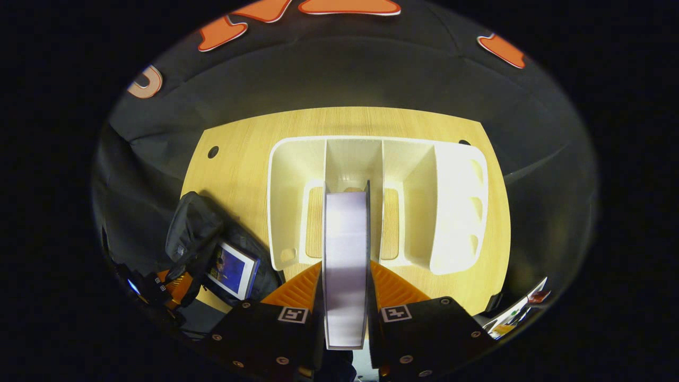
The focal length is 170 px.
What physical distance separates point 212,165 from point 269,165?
41.8cm

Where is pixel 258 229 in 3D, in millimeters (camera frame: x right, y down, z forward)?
(-211, 99, 394)

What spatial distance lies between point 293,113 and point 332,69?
0.26m

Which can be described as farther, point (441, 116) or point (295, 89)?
point (441, 116)

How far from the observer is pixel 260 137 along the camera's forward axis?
47.0cm

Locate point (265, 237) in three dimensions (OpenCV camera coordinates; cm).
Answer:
(-18.9, 12.0, 38.7)

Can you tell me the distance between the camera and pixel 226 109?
15.35 inches

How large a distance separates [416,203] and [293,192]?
9.59 inches

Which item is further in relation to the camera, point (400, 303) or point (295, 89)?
point (295, 89)

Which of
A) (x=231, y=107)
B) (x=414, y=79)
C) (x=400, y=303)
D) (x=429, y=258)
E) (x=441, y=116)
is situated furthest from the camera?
(x=441, y=116)

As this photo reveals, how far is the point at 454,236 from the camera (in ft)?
0.68

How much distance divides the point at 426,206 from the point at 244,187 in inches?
17.73

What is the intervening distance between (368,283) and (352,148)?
0.21m

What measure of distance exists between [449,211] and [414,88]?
0.33m

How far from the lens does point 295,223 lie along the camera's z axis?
1.153 feet

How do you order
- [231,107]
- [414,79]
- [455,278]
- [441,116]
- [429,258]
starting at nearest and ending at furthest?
[429,258] → [414,79] → [455,278] → [231,107] → [441,116]

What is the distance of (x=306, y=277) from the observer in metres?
0.11

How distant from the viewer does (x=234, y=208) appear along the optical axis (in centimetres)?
41.8

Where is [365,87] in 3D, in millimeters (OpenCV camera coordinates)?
(57, -293, 329)

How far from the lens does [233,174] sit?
1.469ft

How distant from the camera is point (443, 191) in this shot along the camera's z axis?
0.21 meters

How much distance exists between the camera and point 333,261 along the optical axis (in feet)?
0.38

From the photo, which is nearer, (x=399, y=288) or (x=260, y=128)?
(x=399, y=288)
